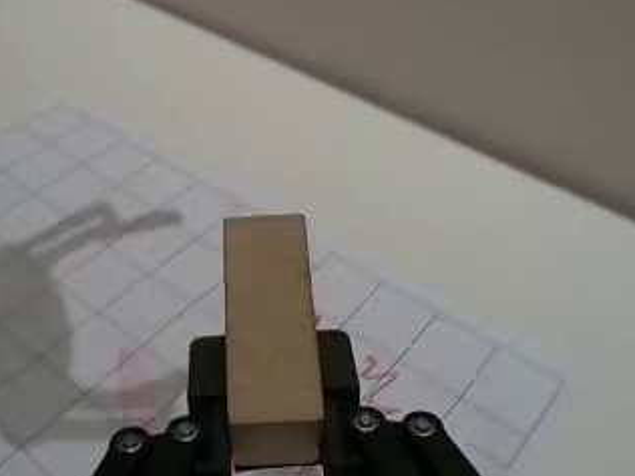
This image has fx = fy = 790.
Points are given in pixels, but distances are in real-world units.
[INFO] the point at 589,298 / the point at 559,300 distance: 1.3 cm
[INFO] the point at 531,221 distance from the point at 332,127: 10.4 cm
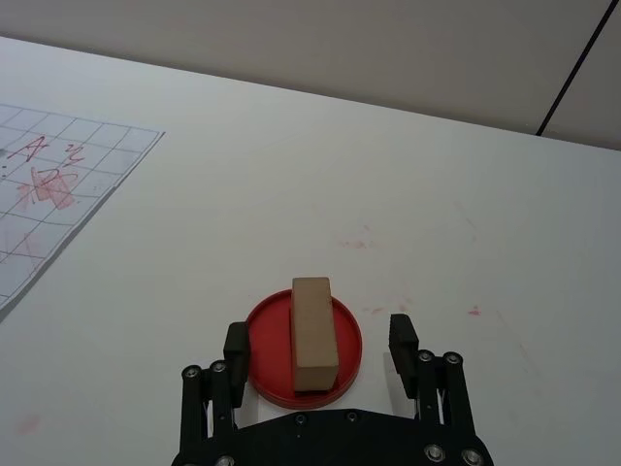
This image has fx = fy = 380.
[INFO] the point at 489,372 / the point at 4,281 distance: 29.1 cm
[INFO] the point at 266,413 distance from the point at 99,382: 8.8 cm
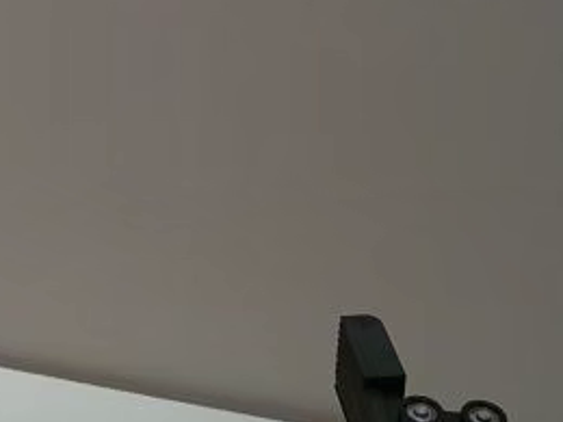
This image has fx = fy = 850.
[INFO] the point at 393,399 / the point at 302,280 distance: 29.8 cm
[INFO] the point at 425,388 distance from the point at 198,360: 12.2 cm
